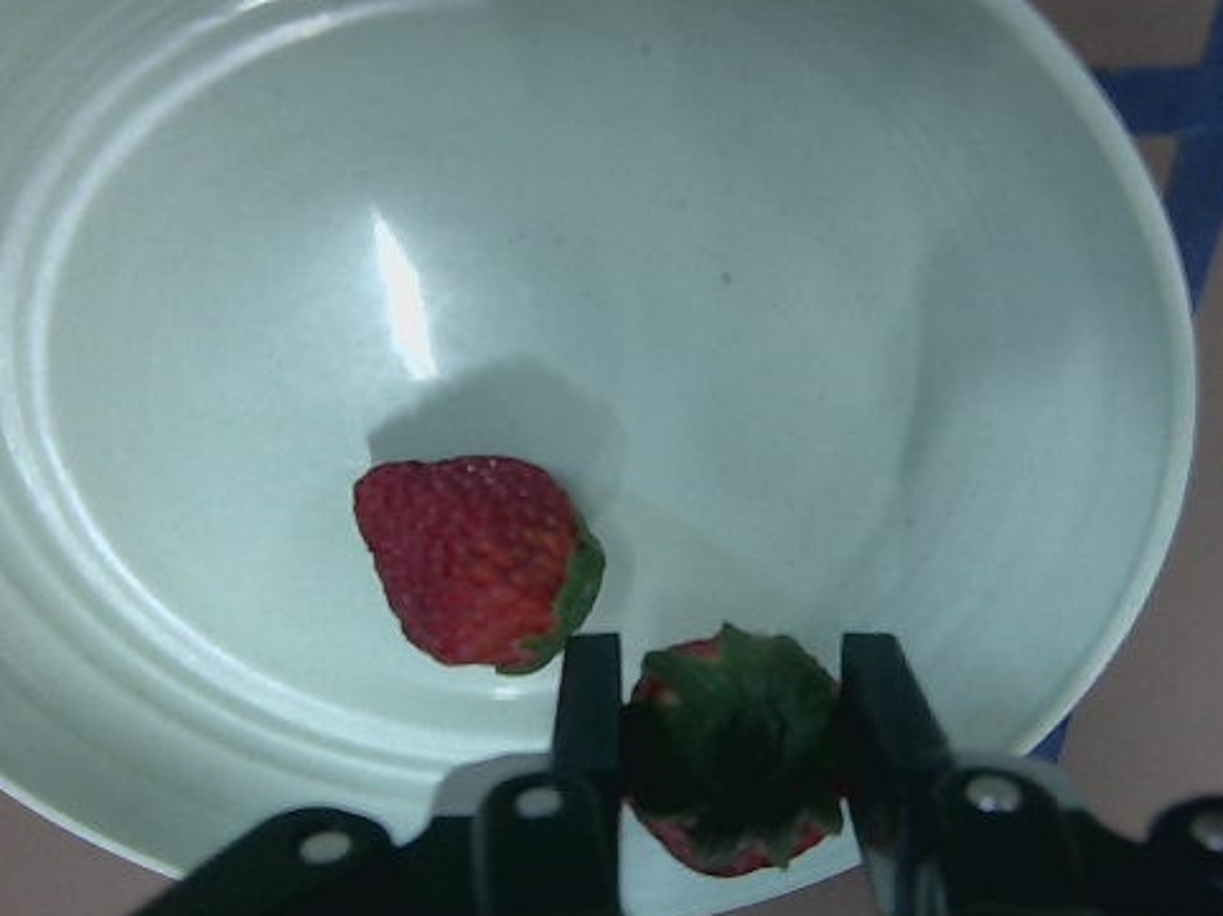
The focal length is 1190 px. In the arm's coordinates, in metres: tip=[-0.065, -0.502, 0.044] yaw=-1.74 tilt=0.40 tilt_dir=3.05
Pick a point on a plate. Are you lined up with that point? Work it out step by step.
Plate: pixel (278, 148)
Going straight down, the gripper lands at: (736, 700)
Error right in the image: about -0.057 m
Error up in the image: about 0.064 m
Image right, in the arm's axes = (cos(yaw), sin(yaw)) = (cos(-1.74), sin(-1.74)) = (-0.168, -0.986)
Image up, in the arm's axes = (-sin(yaw), cos(yaw)) = (0.986, -0.168)
Move = error right * image right + error up * image up = -0.057 * (-0.168, -0.986) + 0.064 * (0.986, -0.168) = (0.073, 0.045) m
Goal = tip + move = (-0.065, -0.502) + (0.073, 0.045) = (0.008, -0.457) m
Distance to move = sqrt(0.073^2 + 0.045^2) = 0.086 m
Lined up (within 0.02 m)? 0.086 >= 0.02, so no
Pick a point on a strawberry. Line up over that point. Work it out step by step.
Strawberry: pixel (486, 555)
Going straight down, the gripper lands at: (736, 700)
Error right in the image: about -0.034 m
Error up in the image: about 0.009 m
Image right, in the arm's axes = (cos(yaw), sin(yaw)) = (cos(-1.74), sin(-1.74)) = (-0.168, -0.986)
Image up, in the arm's axes = (-sin(yaw), cos(yaw)) = (0.986, -0.168)
Move = error right * image right + error up * image up = -0.034 * (-0.168, -0.986) + 0.009 * (0.986, -0.168) = (0.015, 0.032) m
Goal = tip + move = (-0.065, -0.502) + (0.015, 0.032) = (-0.050, -0.470) m
Distance to move = sqrt(0.015^2 + 0.032^2) = 0.035 m
Lined up before moving (within 0.02 m)? 0.035 >= 0.02, so no
